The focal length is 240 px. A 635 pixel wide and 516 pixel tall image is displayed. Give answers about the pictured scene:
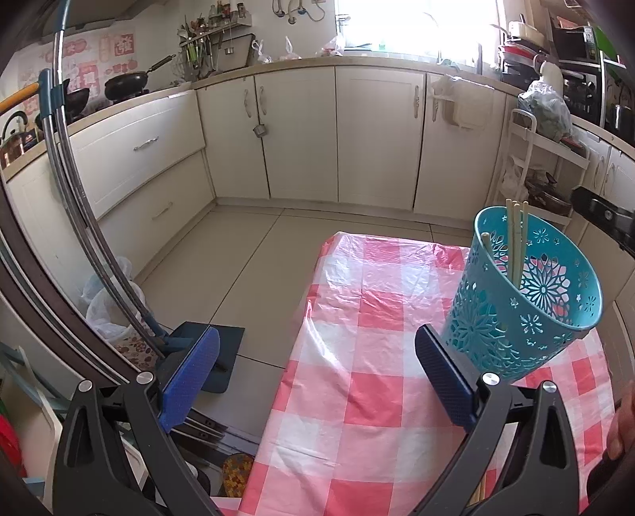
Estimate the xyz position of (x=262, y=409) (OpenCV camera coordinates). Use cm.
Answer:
(-14.8, 41.8, 56.8)

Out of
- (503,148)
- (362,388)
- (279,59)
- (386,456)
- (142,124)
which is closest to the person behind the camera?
(386,456)

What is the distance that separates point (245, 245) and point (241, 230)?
0.439 feet

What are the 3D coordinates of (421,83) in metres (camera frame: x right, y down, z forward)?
(0.419, -0.691, 0.721)

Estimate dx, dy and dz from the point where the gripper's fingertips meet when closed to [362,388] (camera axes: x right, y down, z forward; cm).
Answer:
(4.6, 9.4, 8.3)

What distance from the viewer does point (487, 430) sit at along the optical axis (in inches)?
1.56

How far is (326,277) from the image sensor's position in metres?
0.327

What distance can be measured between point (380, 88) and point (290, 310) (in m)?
0.933

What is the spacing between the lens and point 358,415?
192 mm

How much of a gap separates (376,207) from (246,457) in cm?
114.0

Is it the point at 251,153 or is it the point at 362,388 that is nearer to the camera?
the point at 362,388

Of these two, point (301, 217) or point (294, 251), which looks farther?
point (301, 217)

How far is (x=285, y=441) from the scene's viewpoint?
173 millimetres

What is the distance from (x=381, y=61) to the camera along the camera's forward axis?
708 millimetres

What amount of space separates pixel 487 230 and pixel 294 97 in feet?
3.329

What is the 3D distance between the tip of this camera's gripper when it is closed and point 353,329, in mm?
150

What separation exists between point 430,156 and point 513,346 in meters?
1.011

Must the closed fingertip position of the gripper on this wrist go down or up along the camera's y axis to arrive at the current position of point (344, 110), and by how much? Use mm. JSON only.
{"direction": "up", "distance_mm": 653}

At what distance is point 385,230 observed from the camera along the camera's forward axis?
114.2 cm

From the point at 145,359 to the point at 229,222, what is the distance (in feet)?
2.852

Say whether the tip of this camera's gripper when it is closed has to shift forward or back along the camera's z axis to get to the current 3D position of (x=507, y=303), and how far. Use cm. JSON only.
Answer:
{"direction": "back", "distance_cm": 2.2}

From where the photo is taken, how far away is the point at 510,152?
0.704 metres

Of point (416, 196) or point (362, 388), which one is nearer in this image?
point (362, 388)

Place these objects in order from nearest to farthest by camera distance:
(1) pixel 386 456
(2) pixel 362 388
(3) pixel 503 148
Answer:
1. (1) pixel 386 456
2. (2) pixel 362 388
3. (3) pixel 503 148

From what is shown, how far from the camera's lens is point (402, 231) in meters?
1.127

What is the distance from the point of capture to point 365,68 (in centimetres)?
74.5

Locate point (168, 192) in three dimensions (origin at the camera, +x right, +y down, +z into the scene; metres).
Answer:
(-0.702, -0.311, 0.988)
